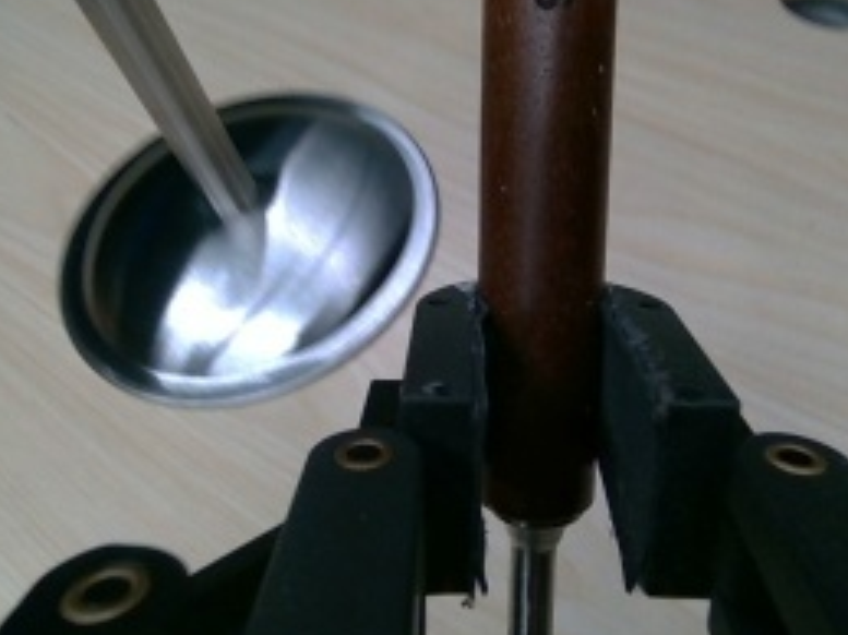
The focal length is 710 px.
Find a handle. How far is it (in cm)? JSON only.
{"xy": [548, 142], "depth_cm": 8.6}
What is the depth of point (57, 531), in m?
0.220
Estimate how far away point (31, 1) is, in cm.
37.5
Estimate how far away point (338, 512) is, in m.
0.062
